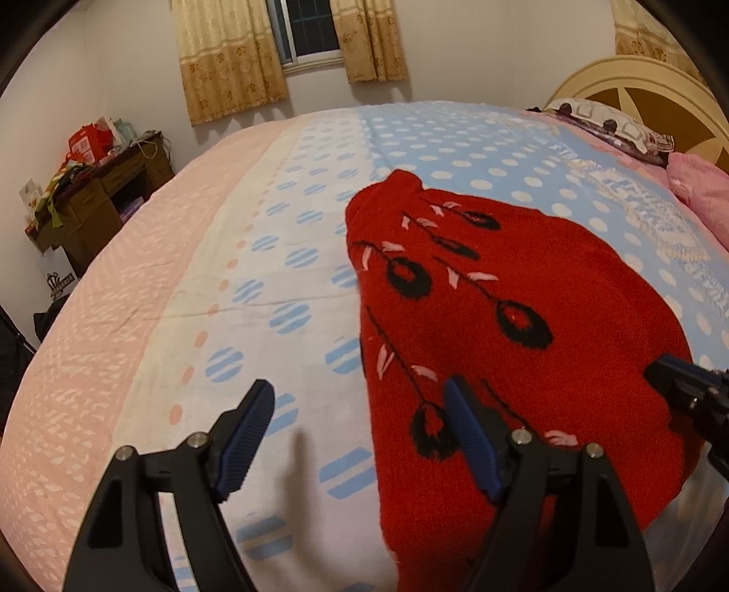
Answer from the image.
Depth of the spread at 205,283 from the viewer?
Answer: about 245 millimetres
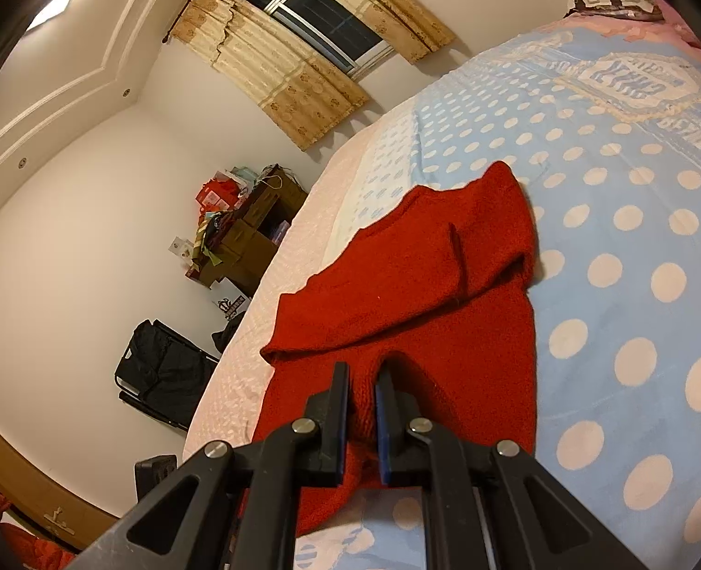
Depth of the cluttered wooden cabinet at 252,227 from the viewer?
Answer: about 2102 millimetres
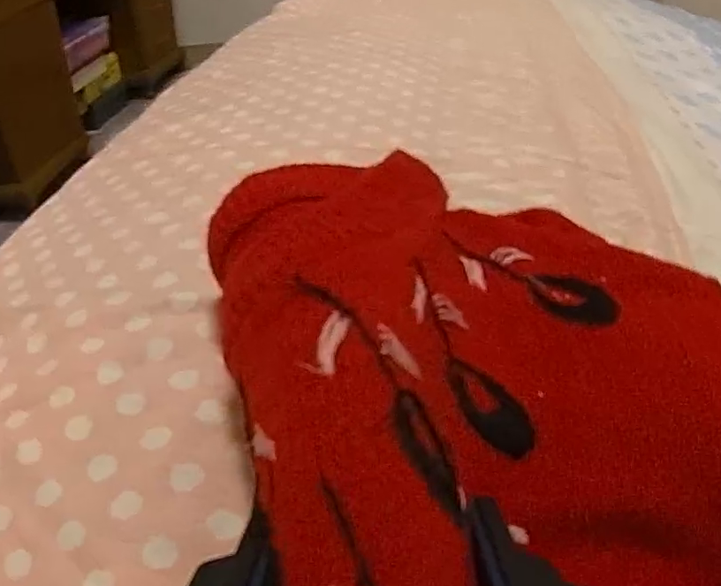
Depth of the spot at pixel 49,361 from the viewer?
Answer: about 182 millimetres
